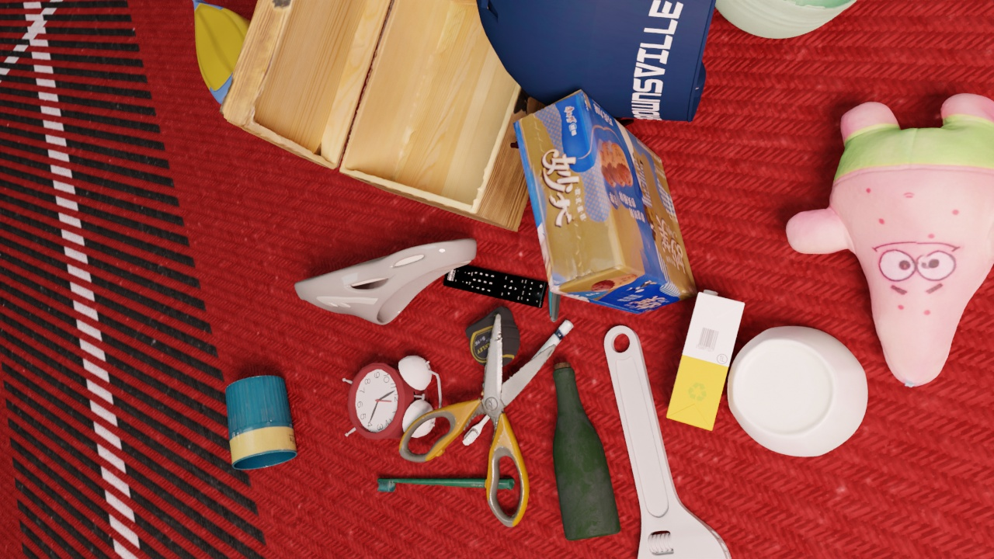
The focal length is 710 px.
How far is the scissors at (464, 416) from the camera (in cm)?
77.3
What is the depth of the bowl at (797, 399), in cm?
61.3
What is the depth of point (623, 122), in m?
0.739
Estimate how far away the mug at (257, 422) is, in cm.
96.1
